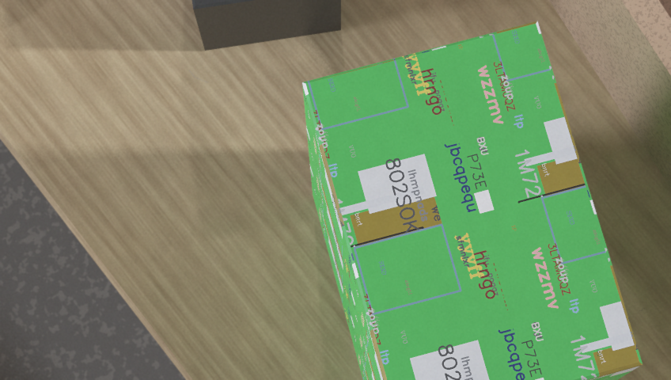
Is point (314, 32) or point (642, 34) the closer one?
point (642, 34)

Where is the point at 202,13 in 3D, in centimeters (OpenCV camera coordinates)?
(-4.7, -6.2, 59.7)

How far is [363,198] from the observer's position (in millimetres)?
468

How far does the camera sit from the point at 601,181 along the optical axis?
629 mm

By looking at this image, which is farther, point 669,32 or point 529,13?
point 529,13

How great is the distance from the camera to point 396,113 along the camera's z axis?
0.47 metres

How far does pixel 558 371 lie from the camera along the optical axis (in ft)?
1.50

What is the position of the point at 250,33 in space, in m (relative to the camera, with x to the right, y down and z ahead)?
(-0.031, -0.058, 0.628)

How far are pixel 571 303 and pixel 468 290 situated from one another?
1.11 inches

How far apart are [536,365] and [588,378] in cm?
1.4

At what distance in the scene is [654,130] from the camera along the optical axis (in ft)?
2.00

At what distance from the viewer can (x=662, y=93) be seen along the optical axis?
0.58m

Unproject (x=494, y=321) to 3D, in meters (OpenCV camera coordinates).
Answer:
(0.043, 0.036, 0.461)

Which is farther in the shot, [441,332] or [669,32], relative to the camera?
[669,32]

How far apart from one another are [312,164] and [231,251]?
0.277ft

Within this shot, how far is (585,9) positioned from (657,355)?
0.13 m

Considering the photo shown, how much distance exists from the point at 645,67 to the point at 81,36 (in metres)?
0.21

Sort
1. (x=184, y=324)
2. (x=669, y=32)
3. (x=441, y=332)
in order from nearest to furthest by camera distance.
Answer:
(x=441, y=332) < (x=669, y=32) < (x=184, y=324)

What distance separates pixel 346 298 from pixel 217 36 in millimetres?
121

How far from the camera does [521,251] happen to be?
465 millimetres

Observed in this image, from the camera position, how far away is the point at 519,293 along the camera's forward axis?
463 millimetres

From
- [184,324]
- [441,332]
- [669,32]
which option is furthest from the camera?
[184,324]

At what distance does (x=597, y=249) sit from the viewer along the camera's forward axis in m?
0.47
